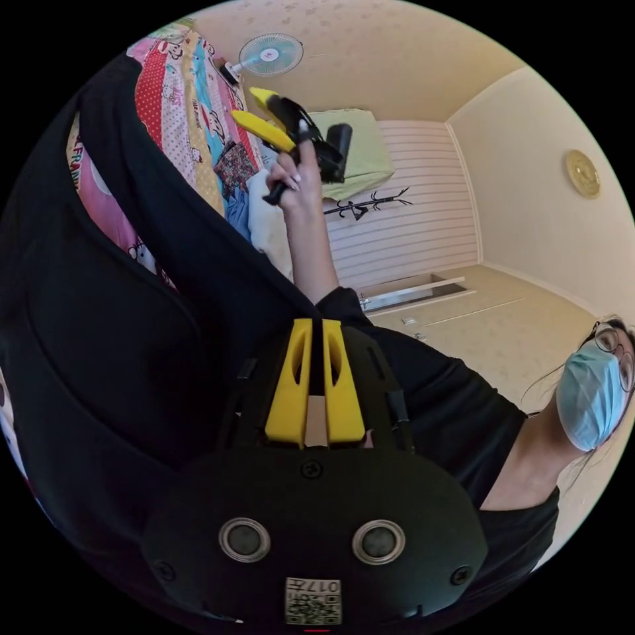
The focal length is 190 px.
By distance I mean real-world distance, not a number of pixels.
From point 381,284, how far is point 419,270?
0.509 metres

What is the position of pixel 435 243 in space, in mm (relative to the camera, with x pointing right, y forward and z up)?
(1328, 1803, 939)

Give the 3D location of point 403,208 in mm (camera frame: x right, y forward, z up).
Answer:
(888, 1657, 1245)

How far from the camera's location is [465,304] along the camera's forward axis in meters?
1.169

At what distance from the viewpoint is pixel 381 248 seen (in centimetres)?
187.1

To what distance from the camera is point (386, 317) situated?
4.453 ft

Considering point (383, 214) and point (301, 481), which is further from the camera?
point (383, 214)

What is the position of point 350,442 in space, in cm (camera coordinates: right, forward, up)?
(1.1, 5.9, -4.3)

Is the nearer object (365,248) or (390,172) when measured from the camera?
(390,172)

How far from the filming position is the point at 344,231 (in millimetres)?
1804

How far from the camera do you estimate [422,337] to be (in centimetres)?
102.4

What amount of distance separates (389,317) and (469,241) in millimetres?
1724

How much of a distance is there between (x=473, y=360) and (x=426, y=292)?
2.774 ft

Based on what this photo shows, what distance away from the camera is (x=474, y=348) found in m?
0.789

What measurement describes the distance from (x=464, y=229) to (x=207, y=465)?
270.1 cm

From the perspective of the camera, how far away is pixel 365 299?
1.503 meters

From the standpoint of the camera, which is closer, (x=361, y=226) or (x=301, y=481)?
(x=301, y=481)

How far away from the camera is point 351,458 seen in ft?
0.158

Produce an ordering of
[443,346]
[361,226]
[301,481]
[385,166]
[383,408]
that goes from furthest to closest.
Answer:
1. [361,226]
2. [385,166]
3. [443,346]
4. [383,408]
5. [301,481]

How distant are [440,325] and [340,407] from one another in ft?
4.092

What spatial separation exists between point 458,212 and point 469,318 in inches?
61.37

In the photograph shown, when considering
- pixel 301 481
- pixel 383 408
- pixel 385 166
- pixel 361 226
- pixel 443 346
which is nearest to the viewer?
pixel 301 481

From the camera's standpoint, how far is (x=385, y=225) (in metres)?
1.753
